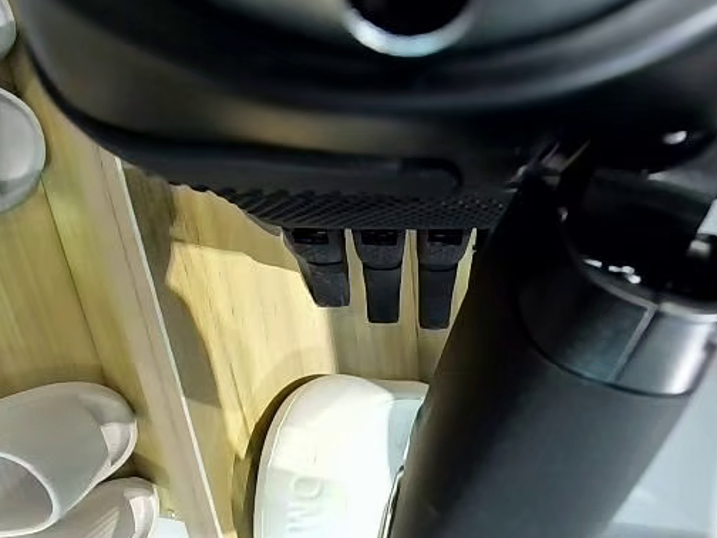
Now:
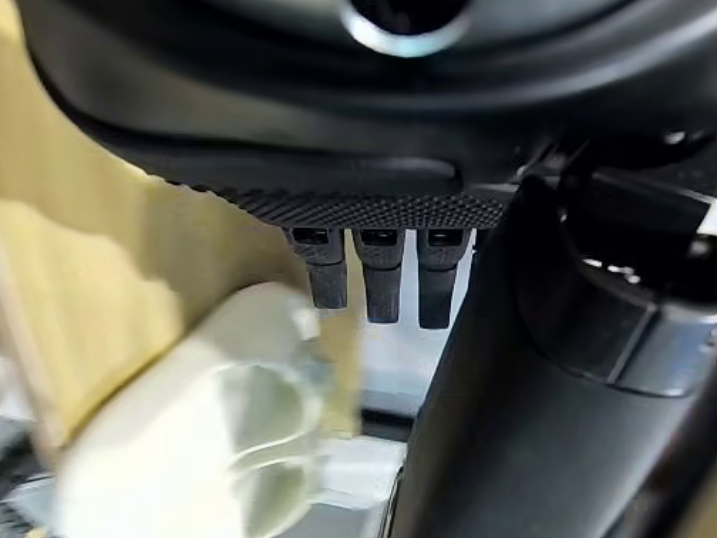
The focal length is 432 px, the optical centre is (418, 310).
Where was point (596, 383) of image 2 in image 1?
on the gripper
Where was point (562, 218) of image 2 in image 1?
on the gripper
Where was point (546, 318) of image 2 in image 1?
on the gripper
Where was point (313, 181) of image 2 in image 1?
on the gripper
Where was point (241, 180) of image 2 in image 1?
on the gripper
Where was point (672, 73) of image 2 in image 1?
on the gripper
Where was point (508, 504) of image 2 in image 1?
on the gripper
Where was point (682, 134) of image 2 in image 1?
on the gripper
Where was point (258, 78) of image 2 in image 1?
on the gripper
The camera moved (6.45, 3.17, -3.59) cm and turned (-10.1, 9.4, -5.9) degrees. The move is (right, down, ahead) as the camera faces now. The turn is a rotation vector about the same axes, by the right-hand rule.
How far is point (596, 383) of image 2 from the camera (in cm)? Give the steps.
Same point in image 1: it moves with the camera, so can't triangulate
Depth: about 5.0 cm
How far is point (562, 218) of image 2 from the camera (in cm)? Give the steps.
Same point in image 1: it moves with the camera, so can't triangulate
Depth: about 5.1 cm
